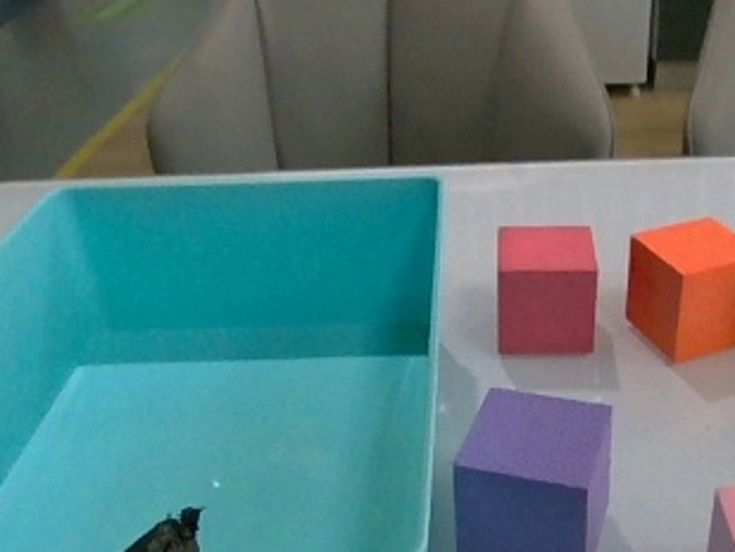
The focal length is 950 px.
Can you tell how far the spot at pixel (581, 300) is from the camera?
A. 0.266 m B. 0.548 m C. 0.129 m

B.

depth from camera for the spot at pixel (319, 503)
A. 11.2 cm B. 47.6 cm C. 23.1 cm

B.

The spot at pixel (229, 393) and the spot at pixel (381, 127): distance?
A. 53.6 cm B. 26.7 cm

A.

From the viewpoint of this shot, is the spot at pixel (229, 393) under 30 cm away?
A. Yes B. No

B.

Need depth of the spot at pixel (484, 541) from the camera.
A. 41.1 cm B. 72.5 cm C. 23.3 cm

A.

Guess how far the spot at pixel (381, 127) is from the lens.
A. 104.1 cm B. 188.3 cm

A.

